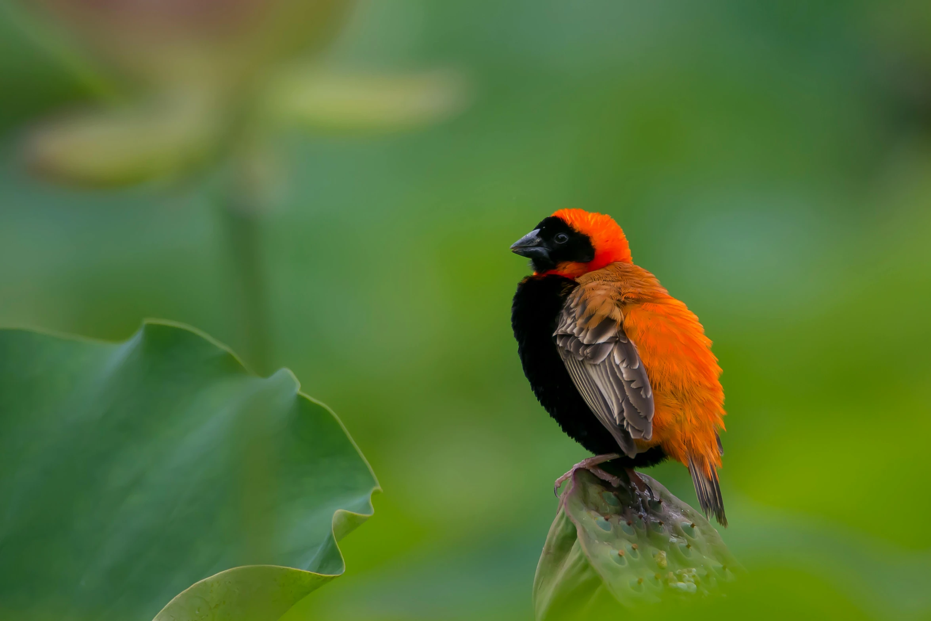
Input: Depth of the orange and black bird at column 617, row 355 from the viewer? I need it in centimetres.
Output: 35.9 cm
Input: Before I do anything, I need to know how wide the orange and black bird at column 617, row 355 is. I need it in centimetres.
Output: 5.4 cm
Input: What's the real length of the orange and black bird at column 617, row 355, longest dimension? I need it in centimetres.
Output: 10.7 cm
